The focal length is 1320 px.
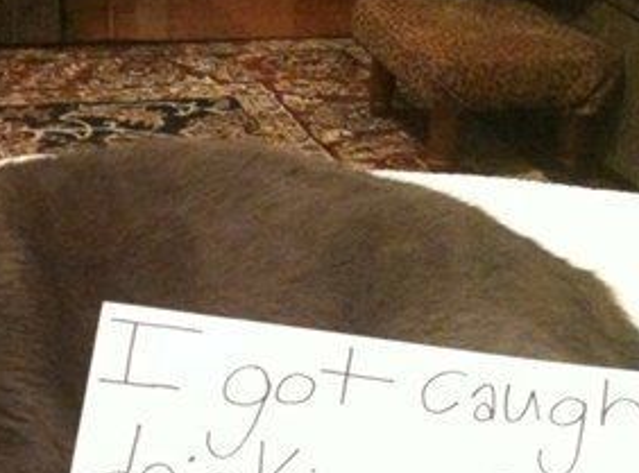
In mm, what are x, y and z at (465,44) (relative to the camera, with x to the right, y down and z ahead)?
(240, -318, 2218)

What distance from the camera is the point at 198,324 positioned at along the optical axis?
0.72 meters

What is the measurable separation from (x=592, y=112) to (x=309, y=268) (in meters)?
1.51

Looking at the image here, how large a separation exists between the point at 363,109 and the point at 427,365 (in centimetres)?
186

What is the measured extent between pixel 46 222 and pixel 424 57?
55.2 inches

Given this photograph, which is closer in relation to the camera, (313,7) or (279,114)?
(279,114)

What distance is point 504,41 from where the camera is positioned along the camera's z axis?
222cm

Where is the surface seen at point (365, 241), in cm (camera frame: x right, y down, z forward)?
(3, 0, 85)

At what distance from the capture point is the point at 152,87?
2562mm

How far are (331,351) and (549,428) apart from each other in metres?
0.12

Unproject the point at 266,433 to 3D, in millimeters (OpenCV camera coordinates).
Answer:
(-28, 104, 693)

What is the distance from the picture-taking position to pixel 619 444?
2.32ft

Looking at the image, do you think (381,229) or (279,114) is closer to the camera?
(381,229)

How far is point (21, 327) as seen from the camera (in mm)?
819

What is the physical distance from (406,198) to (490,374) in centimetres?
20

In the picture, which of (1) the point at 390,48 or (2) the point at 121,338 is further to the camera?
(1) the point at 390,48

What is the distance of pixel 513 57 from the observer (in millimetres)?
2188

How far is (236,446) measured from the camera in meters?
0.69

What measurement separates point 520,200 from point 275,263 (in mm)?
319

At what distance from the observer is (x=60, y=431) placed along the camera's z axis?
786mm

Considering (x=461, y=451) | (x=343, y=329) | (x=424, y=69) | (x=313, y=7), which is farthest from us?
(x=313, y=7)

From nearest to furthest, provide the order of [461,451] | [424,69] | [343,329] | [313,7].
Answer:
[461,451]
[343,329]
[424,69]
[313,7]

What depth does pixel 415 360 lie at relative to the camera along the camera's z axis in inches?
28.5
